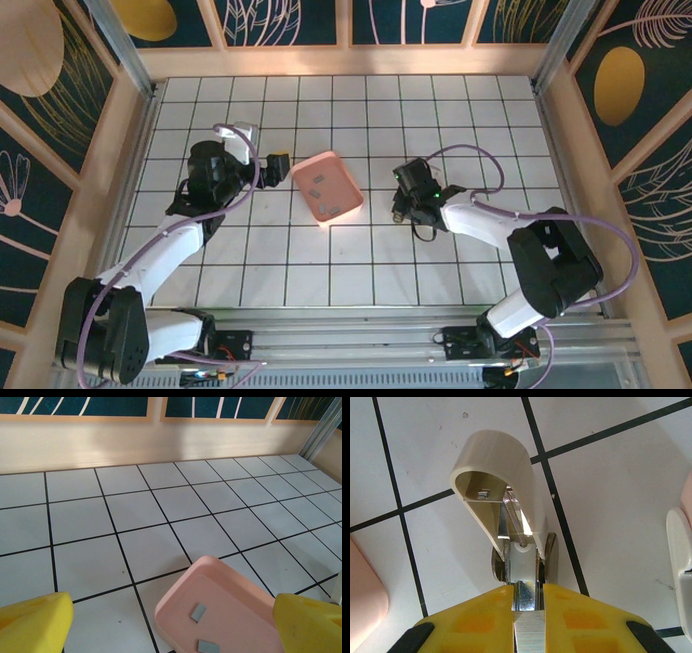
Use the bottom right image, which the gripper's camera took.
Along the gripper's own axes, the stapler at 499,471 is offset from the fingertips by 0.008 m to the left, 0.053 m up and 0.006 m back.
